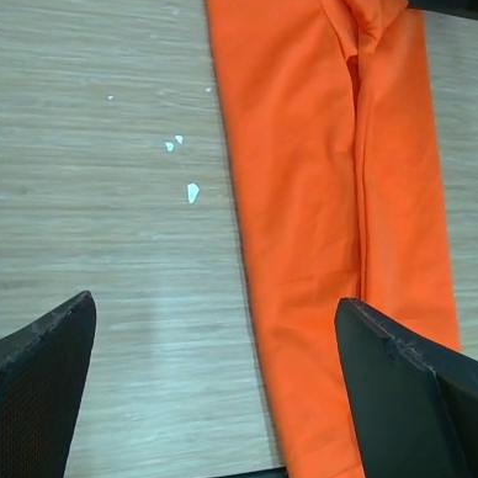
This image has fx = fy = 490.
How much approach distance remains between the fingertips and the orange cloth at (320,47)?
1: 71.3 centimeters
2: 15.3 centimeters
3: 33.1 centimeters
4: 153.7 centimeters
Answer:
3
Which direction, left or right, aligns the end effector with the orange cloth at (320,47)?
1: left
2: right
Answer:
2
